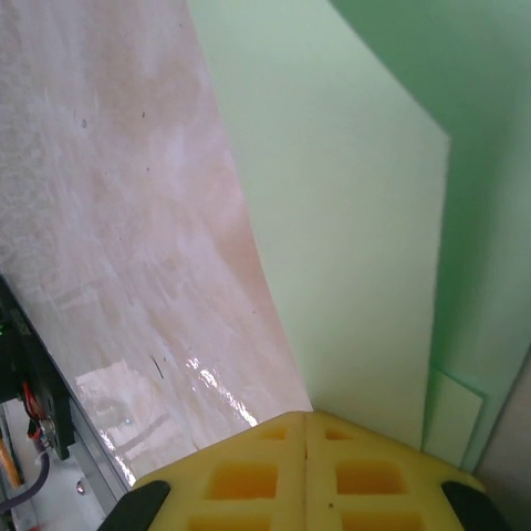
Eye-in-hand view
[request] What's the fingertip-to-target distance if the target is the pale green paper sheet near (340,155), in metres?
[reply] 0.059 m
